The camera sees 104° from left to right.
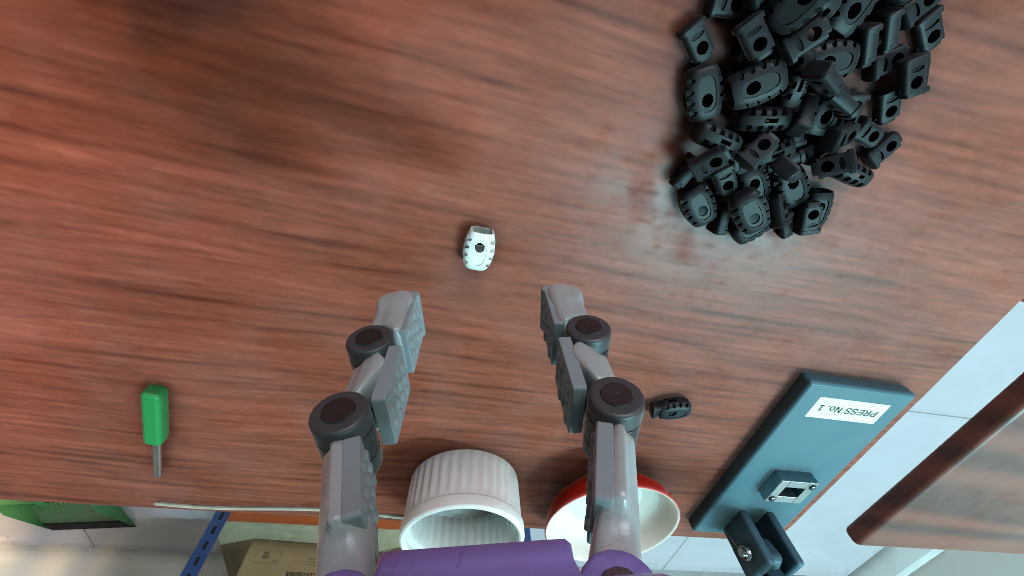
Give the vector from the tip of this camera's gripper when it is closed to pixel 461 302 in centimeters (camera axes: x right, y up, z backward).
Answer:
(-2.0, 0.5, -10.9)

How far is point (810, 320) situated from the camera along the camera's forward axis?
0.26 metres

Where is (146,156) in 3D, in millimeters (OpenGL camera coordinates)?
(-169, 61, -186)

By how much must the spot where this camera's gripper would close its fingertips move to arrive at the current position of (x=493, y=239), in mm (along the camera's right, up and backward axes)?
(0, 39, -80)

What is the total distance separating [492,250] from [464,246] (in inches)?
0.59

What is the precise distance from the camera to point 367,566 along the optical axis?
0.227ft

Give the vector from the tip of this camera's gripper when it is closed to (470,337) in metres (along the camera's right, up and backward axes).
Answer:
(-0.016, -0.017, -0.123)

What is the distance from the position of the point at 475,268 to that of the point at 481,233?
0.02 m

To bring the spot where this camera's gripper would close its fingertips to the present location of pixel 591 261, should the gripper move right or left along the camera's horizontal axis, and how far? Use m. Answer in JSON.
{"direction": "right", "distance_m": 0.055}

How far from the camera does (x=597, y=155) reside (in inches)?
7.84

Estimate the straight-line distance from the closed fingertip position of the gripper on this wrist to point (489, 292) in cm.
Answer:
10.8

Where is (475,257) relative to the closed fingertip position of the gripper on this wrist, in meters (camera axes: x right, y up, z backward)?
(-0.010, 0.030, -0.084)

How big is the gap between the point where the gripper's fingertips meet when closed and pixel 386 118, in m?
0.12

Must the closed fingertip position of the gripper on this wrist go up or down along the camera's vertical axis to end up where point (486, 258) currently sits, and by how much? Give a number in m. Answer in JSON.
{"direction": "up", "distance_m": 0.029}

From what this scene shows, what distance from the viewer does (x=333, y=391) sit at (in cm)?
26.9

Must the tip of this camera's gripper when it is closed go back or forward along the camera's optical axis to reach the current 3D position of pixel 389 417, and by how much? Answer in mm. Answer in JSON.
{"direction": "back", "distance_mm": 32}

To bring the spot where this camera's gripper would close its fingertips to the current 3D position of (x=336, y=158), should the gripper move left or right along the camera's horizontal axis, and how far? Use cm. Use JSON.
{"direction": "left", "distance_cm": 7.4}

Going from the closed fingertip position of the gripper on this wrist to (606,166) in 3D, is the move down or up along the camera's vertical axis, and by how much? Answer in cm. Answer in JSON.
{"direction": "up", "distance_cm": 7.5}

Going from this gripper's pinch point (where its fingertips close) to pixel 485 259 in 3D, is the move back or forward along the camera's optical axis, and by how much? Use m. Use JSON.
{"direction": "forward", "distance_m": 0.084}

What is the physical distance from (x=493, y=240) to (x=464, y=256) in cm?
1.8
